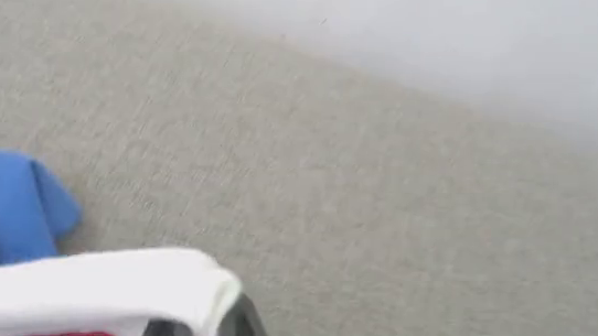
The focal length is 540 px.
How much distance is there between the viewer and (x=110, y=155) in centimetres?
26.2

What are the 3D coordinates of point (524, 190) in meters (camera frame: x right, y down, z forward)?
(0.125, 0.014, 0.331)

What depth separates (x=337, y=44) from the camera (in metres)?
0.465

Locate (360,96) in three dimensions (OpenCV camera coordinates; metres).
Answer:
(0.035, -0.042, 0.349)

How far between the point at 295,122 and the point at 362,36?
0.543ft

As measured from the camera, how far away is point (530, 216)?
1.044ft

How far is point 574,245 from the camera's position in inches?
12.32

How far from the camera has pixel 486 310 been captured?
26.8cm

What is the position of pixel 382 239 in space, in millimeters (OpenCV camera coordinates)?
(40, 36, 276)

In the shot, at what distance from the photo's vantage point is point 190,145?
0.281m

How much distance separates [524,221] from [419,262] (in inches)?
2.96

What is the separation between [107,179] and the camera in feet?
0.828

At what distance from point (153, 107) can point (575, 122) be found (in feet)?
1.132

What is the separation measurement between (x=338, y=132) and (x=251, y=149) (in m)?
0.055

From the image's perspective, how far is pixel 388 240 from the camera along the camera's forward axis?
277 millimetres

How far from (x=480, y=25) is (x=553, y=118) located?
0.107 metres

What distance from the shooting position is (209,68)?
0.327 m
